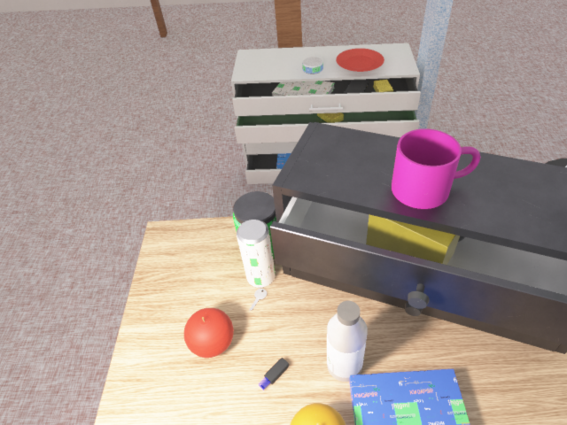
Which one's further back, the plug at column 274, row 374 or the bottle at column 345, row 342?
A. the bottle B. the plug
B

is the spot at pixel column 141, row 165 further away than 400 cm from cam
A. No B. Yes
A

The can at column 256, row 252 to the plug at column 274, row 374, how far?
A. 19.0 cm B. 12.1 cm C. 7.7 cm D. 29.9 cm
A

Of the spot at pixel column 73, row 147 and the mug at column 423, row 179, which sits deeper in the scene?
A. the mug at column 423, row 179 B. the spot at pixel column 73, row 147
B

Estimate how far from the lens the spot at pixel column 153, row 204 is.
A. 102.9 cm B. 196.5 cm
B

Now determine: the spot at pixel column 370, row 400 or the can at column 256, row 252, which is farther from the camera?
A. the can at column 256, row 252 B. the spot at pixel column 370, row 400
A

